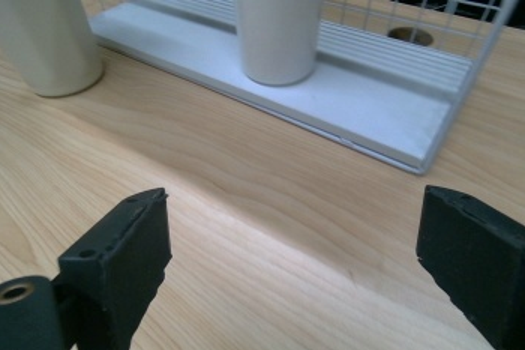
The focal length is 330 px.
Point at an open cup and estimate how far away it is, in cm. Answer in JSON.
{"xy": [279, 38], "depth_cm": 24.0}
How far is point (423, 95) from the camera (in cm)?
26.1
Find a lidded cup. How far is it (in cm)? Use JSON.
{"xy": [35, 45], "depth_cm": 26.2}
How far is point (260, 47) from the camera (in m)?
0.248
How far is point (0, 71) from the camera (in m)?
0.329
